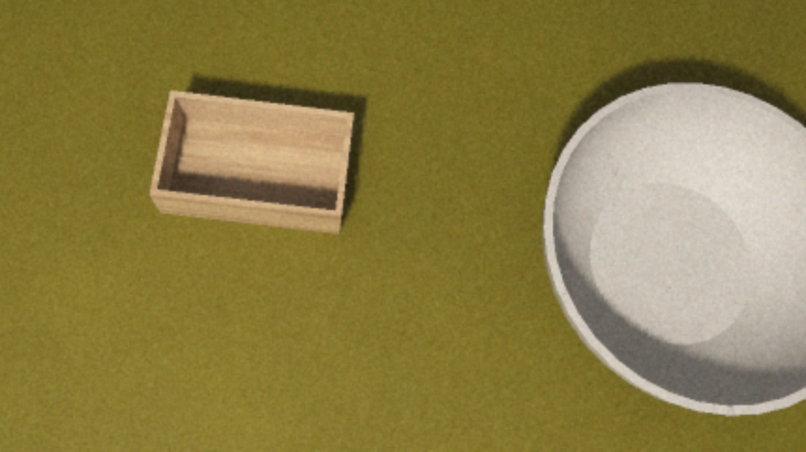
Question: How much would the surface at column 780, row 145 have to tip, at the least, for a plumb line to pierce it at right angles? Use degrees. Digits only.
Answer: 71

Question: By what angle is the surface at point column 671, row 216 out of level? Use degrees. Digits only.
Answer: 0

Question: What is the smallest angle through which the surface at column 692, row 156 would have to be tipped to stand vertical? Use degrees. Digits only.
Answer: 47

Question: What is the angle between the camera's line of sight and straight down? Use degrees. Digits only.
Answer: 16

